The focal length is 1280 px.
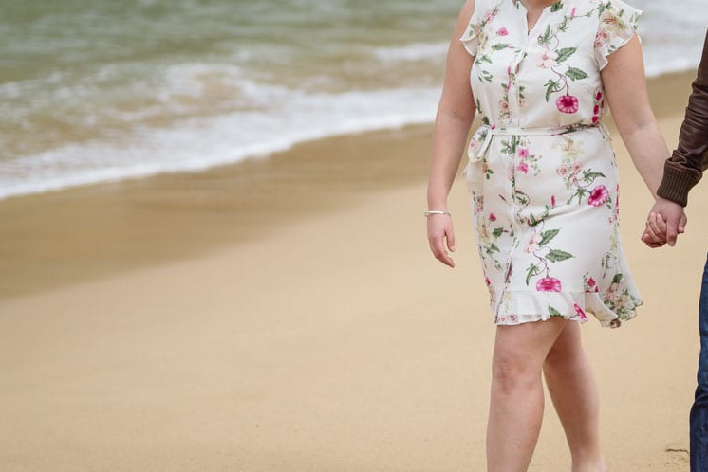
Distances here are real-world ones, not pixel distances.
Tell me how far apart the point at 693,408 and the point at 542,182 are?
23.9 inches

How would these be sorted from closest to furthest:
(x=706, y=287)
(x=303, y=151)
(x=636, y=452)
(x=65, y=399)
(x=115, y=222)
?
(x=706, y=287)
(x=636, y=452)
(x=65, y=399)
(x=115, y=222)
(x=303, y=151)

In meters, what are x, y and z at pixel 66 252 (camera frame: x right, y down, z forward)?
(-1.24, 0.07, 5.69)

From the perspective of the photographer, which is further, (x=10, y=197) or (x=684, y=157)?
(x=10, y=197)

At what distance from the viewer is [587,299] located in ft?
9.40

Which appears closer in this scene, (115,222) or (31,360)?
(31,360)

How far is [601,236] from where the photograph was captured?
113 inches

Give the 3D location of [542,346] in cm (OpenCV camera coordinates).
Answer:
(42, 25, 285)

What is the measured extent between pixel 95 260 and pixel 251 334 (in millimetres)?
1342

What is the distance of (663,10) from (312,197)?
5.70m

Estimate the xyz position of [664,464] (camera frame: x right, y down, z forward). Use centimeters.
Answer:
(81, 60, 331)

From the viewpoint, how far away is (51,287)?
17.4ft

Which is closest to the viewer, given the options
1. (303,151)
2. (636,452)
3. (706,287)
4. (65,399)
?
(706,287)

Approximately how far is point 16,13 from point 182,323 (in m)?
7.36

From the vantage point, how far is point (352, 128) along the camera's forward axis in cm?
761

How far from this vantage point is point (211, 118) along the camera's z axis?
313 inches

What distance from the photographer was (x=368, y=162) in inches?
272

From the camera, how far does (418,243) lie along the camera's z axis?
17.6 ft

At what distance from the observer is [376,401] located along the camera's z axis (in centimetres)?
383

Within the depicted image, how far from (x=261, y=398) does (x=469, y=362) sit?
65cm

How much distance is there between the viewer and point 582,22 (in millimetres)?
2890

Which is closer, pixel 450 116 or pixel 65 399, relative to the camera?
pixel 450 116

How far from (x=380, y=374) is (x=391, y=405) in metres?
0.22
